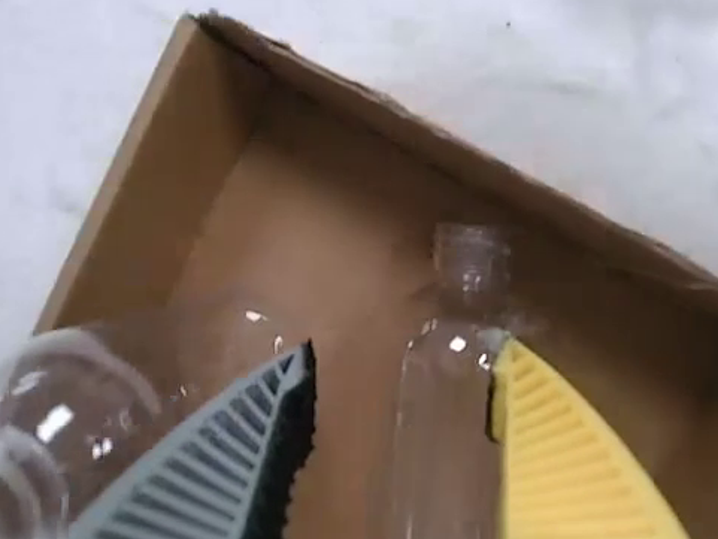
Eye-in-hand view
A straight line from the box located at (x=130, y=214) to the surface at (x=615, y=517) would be 13.9 cm long.
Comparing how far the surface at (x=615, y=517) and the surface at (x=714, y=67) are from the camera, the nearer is the surface at (x=615, y=517).
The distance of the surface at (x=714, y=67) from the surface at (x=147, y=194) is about 15.8 cm.
